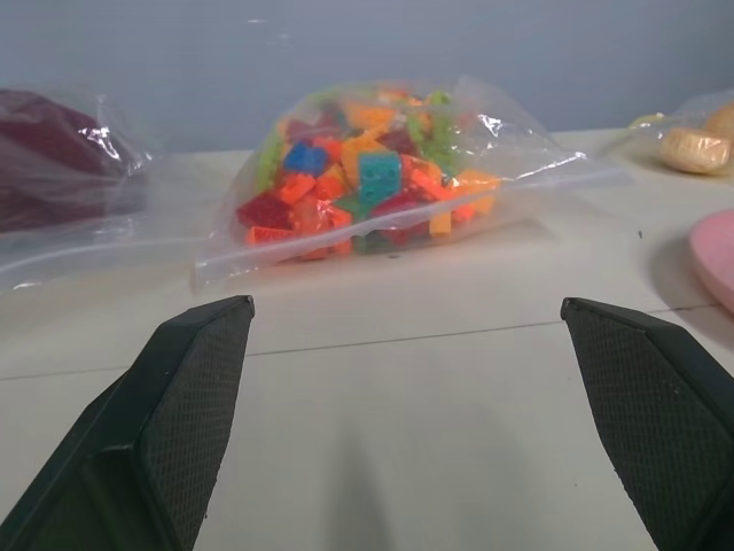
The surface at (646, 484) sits 72 mm from the camera.
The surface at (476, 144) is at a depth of 365 mm.
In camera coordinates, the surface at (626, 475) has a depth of 78 mm.
